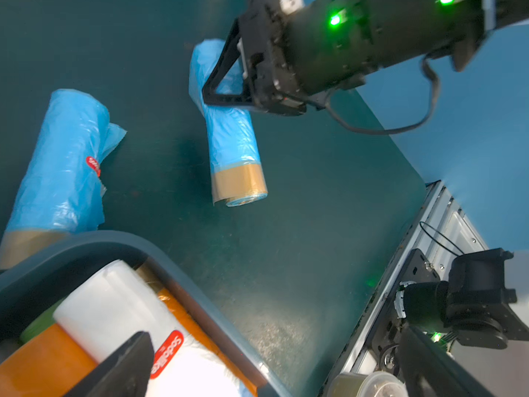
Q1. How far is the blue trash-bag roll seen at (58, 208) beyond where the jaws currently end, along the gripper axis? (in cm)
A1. 9.8 cm

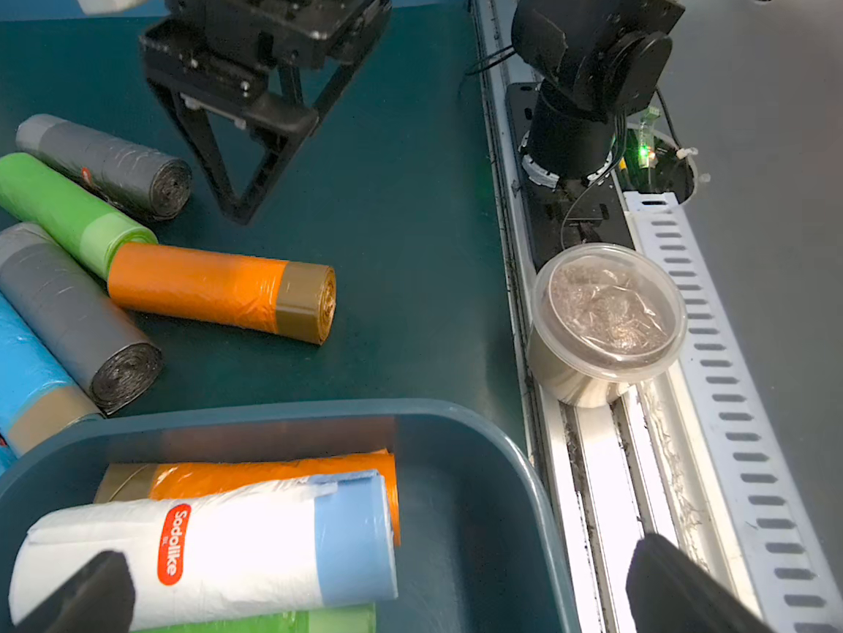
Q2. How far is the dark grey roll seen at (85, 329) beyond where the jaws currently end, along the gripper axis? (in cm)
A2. 18.2 cm

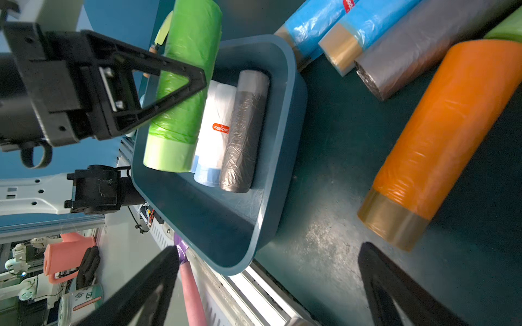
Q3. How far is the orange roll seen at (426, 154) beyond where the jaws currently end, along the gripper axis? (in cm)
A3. 5.8 cm

